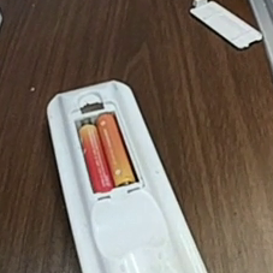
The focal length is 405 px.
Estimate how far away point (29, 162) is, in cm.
21.0
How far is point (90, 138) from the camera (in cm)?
19.8
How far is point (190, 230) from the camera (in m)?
0.18
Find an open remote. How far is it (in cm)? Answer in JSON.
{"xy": [125, 260], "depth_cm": 15.0}
